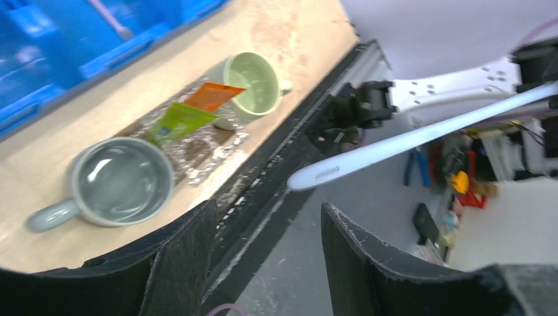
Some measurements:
Teleop check — nudging the hand 0.75 m forward, would it still be short of the pale green mug near [245, 70]? -> No.
Lateral offset direction of the pale green mug near [245, 70] relative to the TCP: left or right? -> Left.
